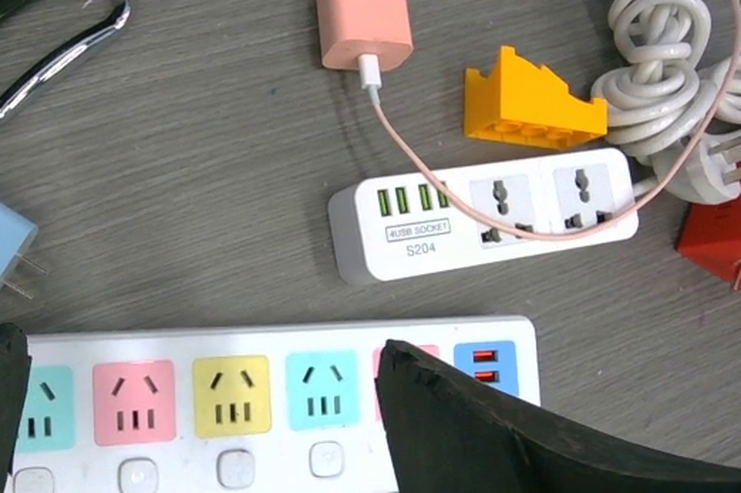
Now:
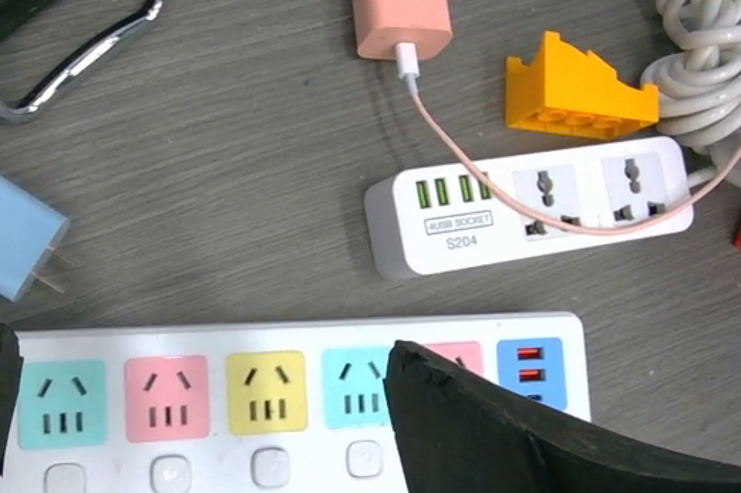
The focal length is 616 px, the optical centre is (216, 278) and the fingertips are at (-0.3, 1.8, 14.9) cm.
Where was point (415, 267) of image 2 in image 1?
[376, 273]
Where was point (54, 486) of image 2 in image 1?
[23, 490]
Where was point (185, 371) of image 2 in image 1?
[152, 375]
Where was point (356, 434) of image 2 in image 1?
[318, 435]
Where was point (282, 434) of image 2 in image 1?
[247, 436]
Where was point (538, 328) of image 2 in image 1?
[492, 332]
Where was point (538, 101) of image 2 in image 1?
[494, 113]
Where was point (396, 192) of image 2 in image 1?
[358, 200]
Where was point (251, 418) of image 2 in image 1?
[216, 421]
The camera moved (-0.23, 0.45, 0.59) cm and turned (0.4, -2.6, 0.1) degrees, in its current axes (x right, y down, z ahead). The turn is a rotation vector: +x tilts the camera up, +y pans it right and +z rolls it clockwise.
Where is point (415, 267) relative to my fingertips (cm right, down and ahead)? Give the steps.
Same point in image 1: (376, 273)
Lens distortion: small
With the camera's turn undone = (376, 273) rotated by (-0.4, 2.6, -0.1) degrees = (406, 277)
Parallax in y = 277 - 267 = 10 px
Pixels from centre = 277 - 278 = -1 px
Depth = (focal length * move down - pixels from centre * move ahead) / parallax = (616 * 0.45 - (-1) * 0.59) / 10 = (277.2 - (-0.59)) / 10 = 277.79 / 10 = 27.8 cm
Right of the camera = (x - centre x) * depth / focal length = (415 - 216) * 27.8 / 616 = 9.0 cm
Down from the camera = (y - centre y) * depth / focal length = (267 - 278) * 27.8 / 616 = -0.5 cm
Offset = (right, down, depth) - fingertips = (9.0, -0.5, 27.8) - (-0.3, 1.8, 14.9) = (9.3, -2.3, 12.9) cm
Between the fingers? no
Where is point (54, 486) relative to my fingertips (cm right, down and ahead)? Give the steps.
Same point in image 1: (23, 490)
Lens distortion: small
With the camera's turn undone = (23, 490) rotated by (-0.4, 2.6, -0.1) degrees = (53, 492)
Parallax in y = 492 - 486 = 6 px, too small to triangulate
Depth by eye ≈ 24.0 cm
Right of the camera = (x - centre x) * depth / focal length = (54 - 216) * 24.0 / 616 = -6.3 cm
Down from the camera = (y - centre y) * depth / focal length = (486 - 278) * 24.0 / 616 = 8.1 cm
Offset = (right, down, depth) - fingertips = (-6.3, 8.1, 24.0) - (-0.3, 1.8, 14.9) = (-6.0, 6.3, 9.1) cm
Between the fingers? no
